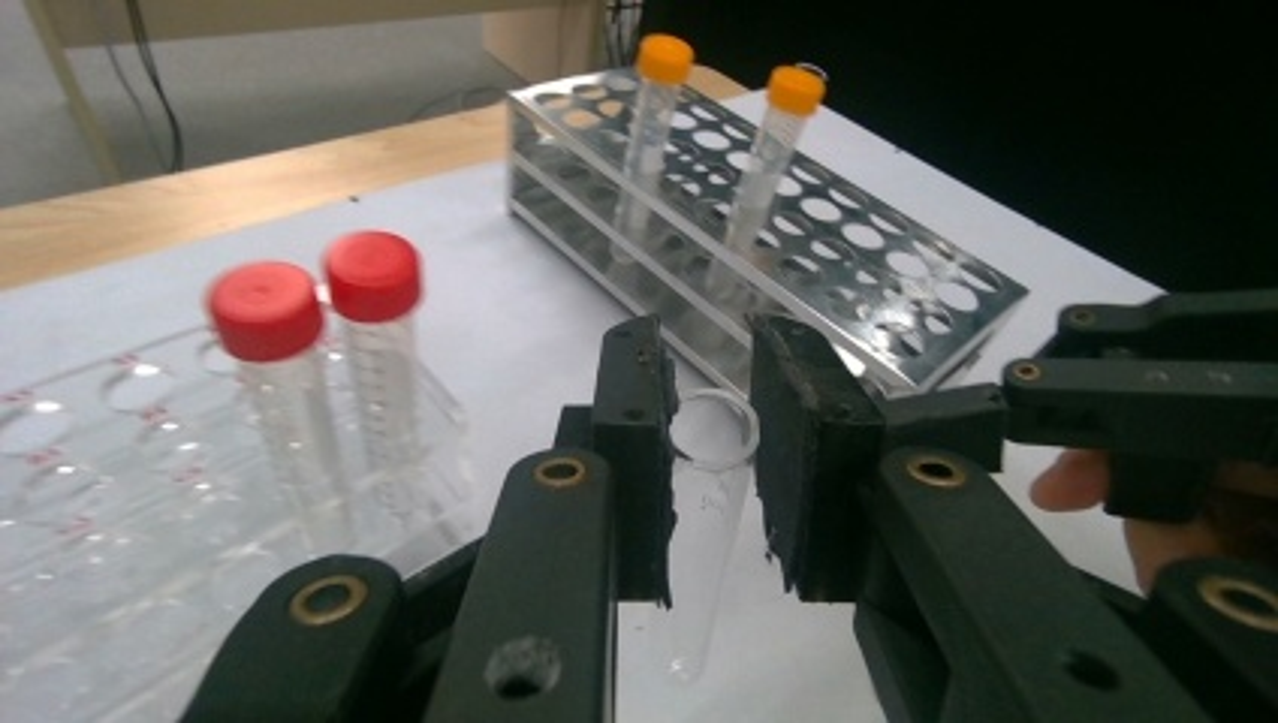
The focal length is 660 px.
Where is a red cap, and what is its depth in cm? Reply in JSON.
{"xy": [263, 305], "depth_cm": 12.9}
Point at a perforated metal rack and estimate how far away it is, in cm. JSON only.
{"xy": [845, 266], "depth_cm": 26.7}
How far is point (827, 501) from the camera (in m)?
0.082
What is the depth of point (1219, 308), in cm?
14.0
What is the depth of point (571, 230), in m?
0.350
